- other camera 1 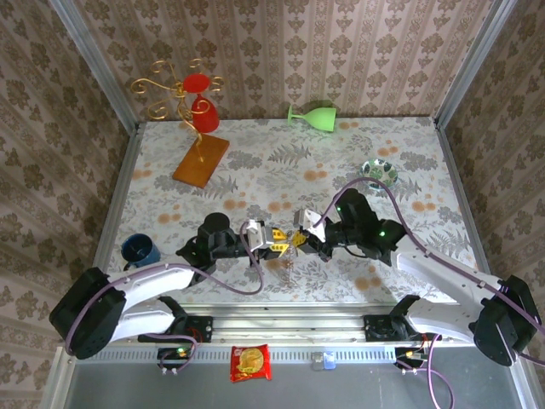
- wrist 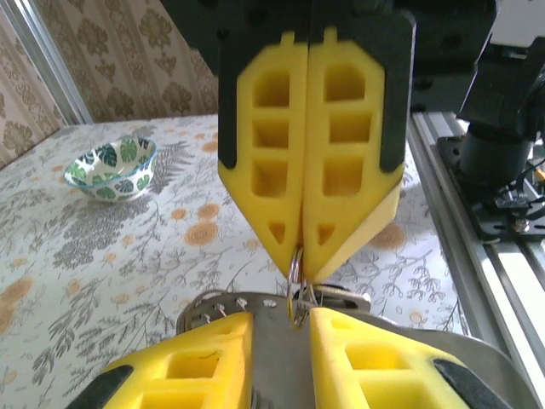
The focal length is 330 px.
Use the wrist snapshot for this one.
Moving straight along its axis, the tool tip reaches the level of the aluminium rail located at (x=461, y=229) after 0.224 meters.
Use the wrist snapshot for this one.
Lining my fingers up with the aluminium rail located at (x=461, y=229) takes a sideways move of 0.187 meters to the right.
